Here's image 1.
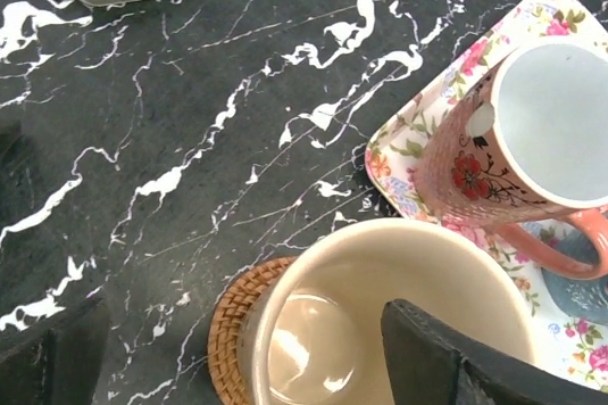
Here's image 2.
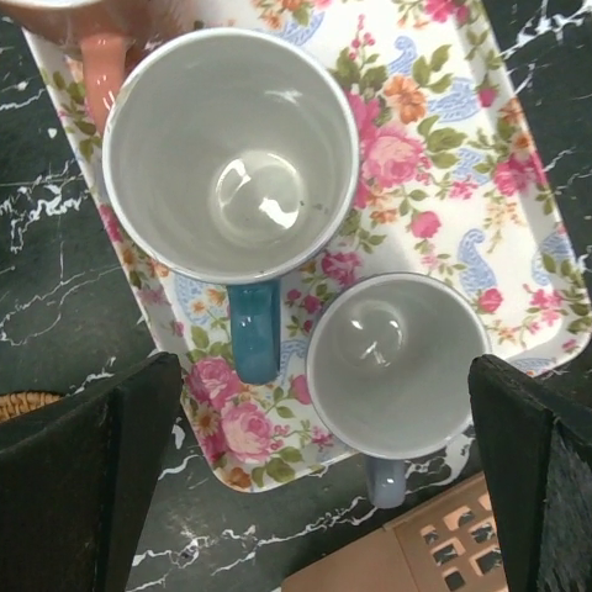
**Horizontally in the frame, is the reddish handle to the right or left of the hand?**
left

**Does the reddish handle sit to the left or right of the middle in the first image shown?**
right

